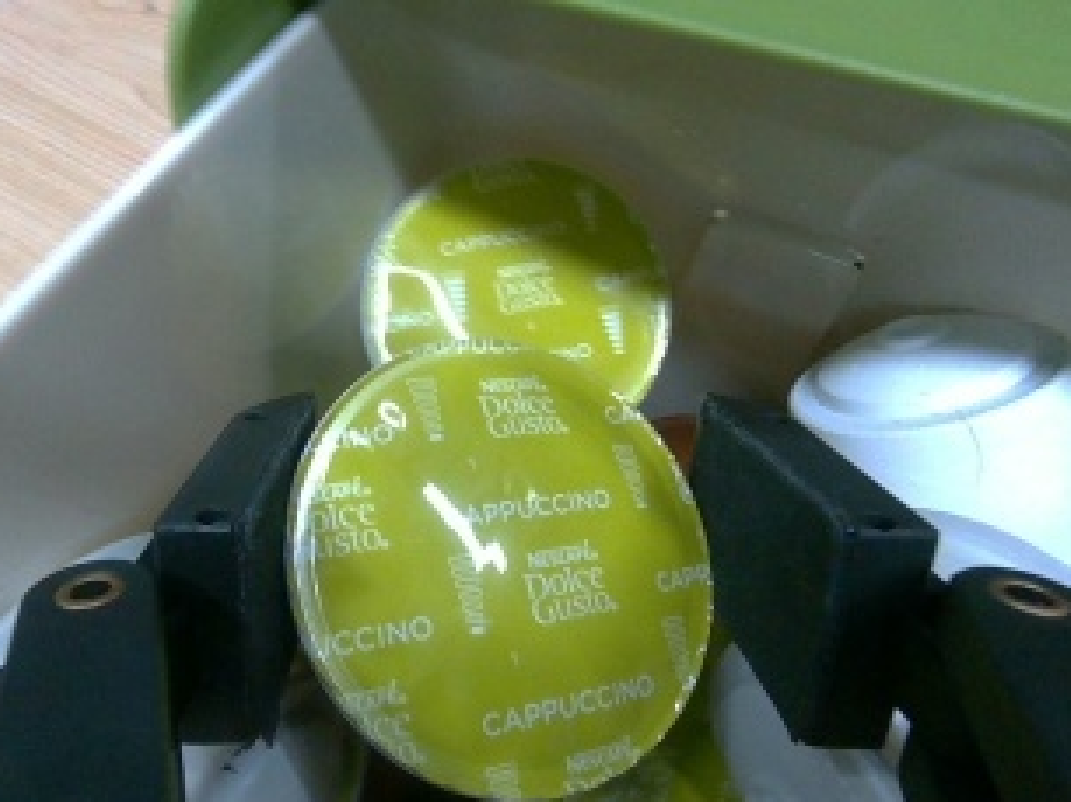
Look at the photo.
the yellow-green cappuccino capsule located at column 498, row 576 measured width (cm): 4.4
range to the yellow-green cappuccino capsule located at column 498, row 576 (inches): 3.0
